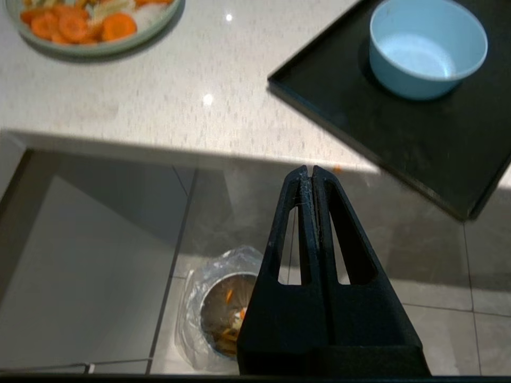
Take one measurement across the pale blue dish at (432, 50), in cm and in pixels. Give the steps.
Physical size ≈ 11.7 cm
Edge pixels: (368, 50), (487, 50)
Apparent size = 487 − 368 = 119 px
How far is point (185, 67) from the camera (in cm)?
39.3
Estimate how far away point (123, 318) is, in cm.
72.7
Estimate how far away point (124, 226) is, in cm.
67.8
